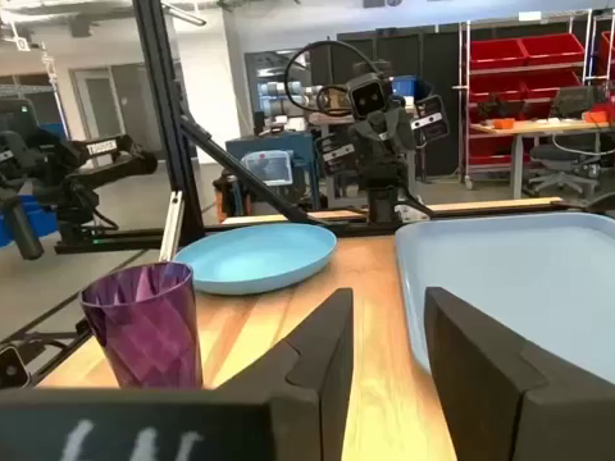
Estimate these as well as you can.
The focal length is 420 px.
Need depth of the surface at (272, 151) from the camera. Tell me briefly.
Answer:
Approximately 9ft.
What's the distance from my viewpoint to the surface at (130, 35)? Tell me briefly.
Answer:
Looks like 16ft.
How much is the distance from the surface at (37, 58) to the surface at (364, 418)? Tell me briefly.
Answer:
13ft
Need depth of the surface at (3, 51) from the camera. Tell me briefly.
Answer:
Roughly 10ft from the viewpoint.
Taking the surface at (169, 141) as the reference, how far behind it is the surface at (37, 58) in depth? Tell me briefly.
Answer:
The surface at (37, 58) is 9ft farther back.
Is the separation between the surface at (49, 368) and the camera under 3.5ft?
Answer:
Yep
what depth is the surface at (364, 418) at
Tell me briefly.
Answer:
Approximately 1ft.
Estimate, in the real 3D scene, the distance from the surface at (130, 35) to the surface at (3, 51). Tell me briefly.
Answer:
Best guess: 6ft.
